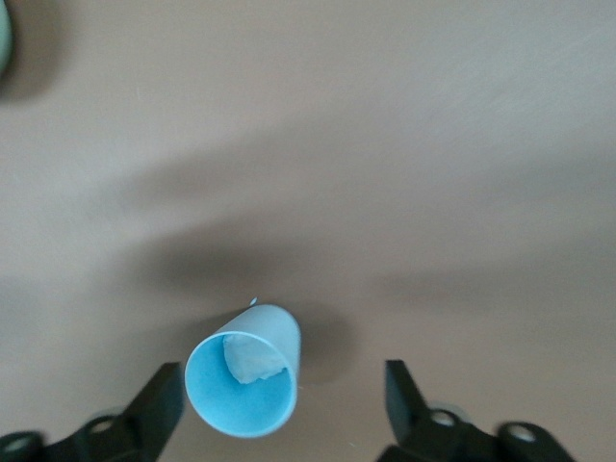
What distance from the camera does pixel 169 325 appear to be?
0.32 m

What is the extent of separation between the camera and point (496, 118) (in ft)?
0.85

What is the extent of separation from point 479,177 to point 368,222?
0.282 feet

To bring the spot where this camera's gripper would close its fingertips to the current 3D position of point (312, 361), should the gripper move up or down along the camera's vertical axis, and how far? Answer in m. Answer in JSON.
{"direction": "down", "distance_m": 0.046}

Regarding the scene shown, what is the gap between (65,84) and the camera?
0.29 metres

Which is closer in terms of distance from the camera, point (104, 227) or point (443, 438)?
point (443, 438)

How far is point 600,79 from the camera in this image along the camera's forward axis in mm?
245

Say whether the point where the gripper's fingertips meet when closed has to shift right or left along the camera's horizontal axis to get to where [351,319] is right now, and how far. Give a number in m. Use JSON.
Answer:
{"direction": "right", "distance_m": 0.044}

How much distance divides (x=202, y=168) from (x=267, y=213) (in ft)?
0.20

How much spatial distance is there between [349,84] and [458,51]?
0.08 m

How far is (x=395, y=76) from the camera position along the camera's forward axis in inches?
10.36

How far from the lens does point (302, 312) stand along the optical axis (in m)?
0.30

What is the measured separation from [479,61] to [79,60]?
0.988 feet

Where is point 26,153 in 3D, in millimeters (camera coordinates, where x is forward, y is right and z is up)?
(311, -239, 67)

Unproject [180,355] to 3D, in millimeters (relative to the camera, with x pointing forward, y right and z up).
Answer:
(322, -113, -107)

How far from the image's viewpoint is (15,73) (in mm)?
299

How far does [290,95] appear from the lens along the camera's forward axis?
0.28 metres

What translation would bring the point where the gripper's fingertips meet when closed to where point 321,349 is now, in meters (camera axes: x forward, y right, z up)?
(0.140, 0.020, -0.036)

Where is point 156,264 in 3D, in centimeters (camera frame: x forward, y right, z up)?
(31.2, -12.9, -2.7)

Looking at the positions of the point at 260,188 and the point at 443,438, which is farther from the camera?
the point at 260,188

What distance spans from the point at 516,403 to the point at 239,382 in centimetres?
21.5

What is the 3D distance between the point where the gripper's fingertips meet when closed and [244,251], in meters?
0.15

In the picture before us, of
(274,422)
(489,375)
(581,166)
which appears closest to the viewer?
(274,422)

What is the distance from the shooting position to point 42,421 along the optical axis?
358mm

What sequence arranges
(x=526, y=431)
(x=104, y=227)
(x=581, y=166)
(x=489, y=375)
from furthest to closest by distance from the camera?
(x=104, y=227)
(x=489, y=375)
(x=581, y=166)
(x=526, y=431)

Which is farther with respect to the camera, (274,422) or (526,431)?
(274,422)

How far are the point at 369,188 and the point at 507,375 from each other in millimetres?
180
